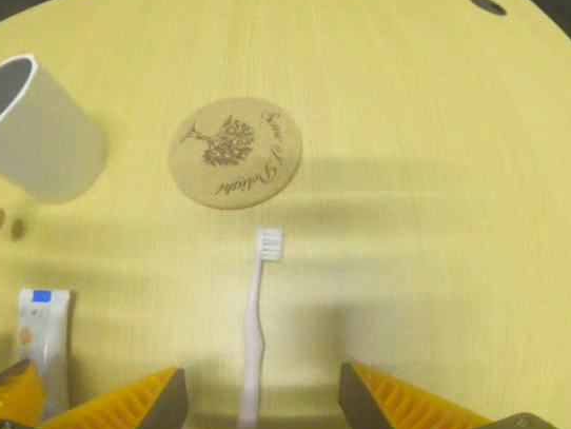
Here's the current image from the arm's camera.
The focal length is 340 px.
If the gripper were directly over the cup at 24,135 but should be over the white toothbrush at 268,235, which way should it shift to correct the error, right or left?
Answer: right
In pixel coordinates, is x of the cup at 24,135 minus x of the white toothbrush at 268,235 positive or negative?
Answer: negative
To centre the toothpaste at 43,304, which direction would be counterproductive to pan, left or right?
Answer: right
